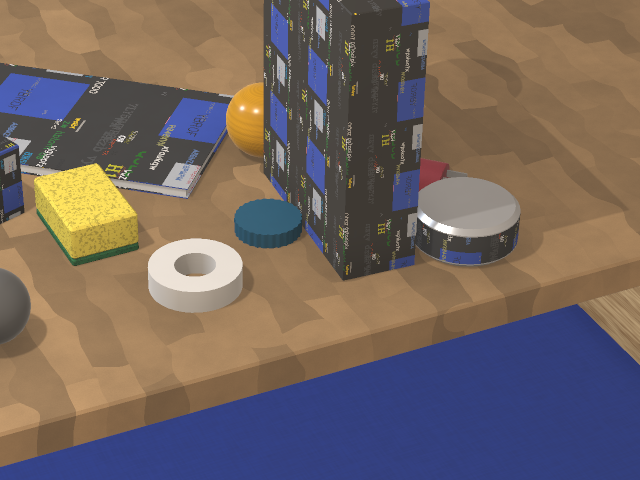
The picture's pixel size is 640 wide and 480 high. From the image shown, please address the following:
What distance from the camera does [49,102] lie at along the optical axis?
154.1cm

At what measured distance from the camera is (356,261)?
1330mm

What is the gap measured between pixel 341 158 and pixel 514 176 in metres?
0.238

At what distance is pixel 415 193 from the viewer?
1.317 metres

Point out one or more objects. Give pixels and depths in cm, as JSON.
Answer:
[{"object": "can", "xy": [467, 221], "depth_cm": 134.5}, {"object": "cap", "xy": [268, 223], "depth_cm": 137.8}]

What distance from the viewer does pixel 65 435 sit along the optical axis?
1.202 m

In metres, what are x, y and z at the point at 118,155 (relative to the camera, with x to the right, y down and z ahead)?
(-0.170, -0.071, 1.467)

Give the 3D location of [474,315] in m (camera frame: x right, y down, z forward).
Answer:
(0.118, 0.057, 1.321)

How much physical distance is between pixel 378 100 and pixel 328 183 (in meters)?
0.093

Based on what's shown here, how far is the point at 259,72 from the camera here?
161.6 centimetres

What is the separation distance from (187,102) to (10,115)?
0.156 metres

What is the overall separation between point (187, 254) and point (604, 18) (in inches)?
23.54

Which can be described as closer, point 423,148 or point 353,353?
point 353,353

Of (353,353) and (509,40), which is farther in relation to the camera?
(509,40)

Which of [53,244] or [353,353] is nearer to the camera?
[353,353]

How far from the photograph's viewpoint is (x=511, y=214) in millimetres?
1355

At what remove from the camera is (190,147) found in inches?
58.27

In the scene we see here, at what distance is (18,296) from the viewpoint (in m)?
1.235
